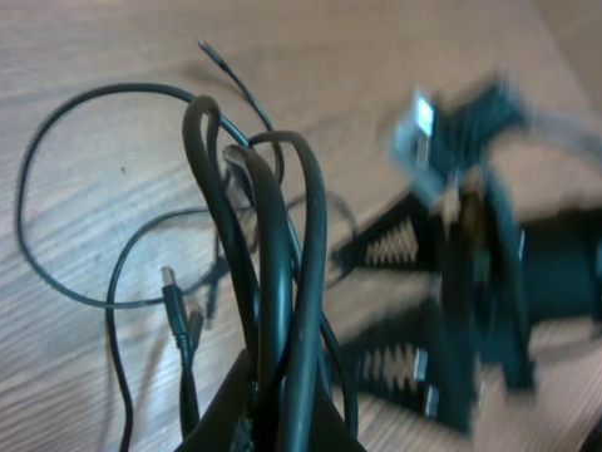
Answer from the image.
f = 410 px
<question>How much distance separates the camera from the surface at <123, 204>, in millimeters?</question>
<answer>338 mm</answer>
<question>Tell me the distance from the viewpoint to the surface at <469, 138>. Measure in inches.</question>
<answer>6.4 in</answer>
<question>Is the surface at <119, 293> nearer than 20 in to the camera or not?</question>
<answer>Yep</answer>
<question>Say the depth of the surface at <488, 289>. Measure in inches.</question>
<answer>6.4 in</answer>
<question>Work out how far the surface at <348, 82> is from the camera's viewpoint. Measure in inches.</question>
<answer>19.9 in</answer>
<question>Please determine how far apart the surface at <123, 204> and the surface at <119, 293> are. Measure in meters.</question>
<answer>0.075 m</answer>
